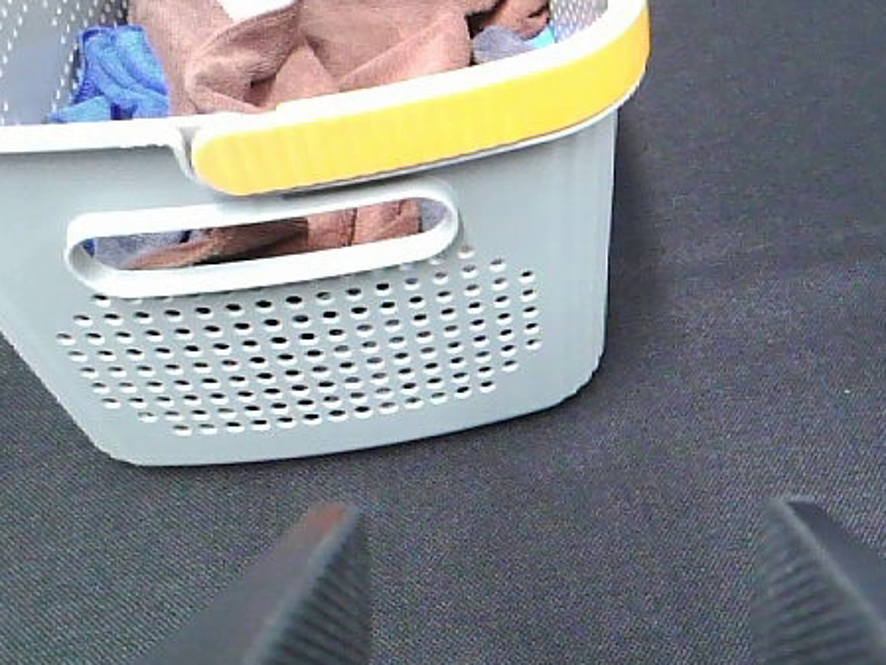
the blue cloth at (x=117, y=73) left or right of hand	left
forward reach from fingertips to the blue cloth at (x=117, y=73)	389 millimetres
